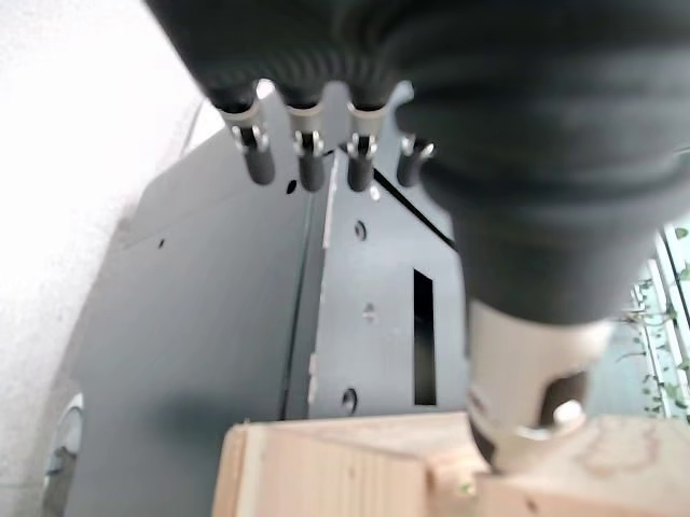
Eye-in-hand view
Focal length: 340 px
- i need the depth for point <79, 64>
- It's about 51.3 centimeters away.
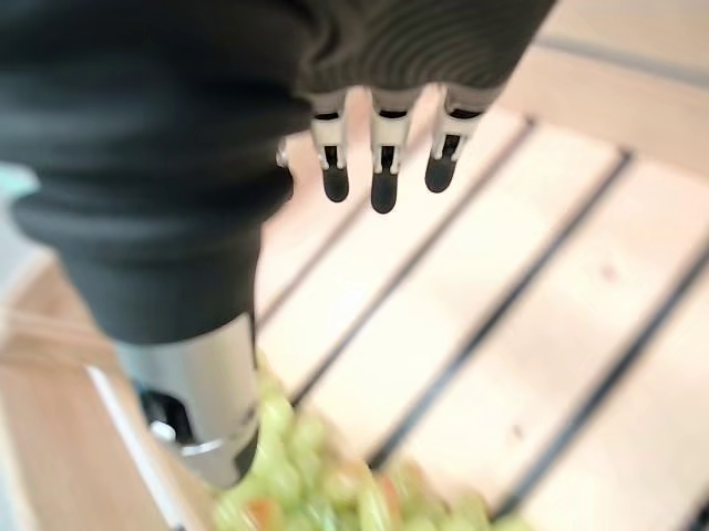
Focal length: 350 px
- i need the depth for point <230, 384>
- It's about 6.9 centimeters away.
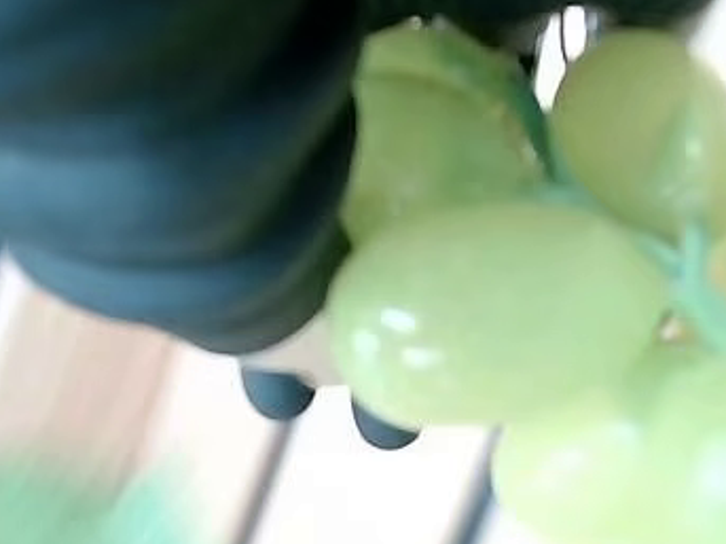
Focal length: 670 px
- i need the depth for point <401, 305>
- It's about 7.9 centimeters away.
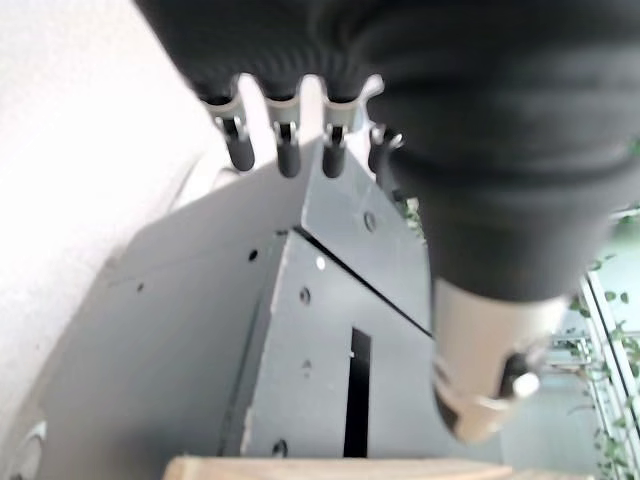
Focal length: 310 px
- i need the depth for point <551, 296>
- It's about 6.7 centimeters away.
